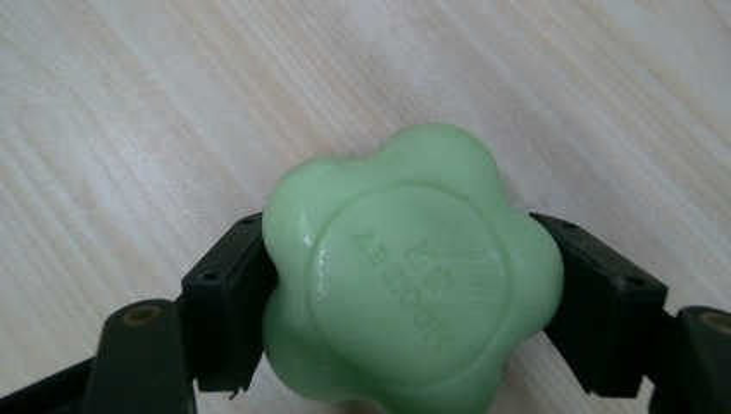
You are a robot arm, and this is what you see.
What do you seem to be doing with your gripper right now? Gripping a green, flower-shaped object.
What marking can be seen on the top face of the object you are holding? It has faint lettering pressed into it inside a circular outline.
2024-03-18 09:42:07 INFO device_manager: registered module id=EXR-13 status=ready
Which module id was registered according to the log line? EXR-13
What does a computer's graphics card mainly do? It processes and produces the images shown on the screen.
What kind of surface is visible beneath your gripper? It is a pale surface with a wood-grain look.
What is the depth value of the green flower-shaped bar at column 406, row 276? (Unit: cm) about 6.6 cm
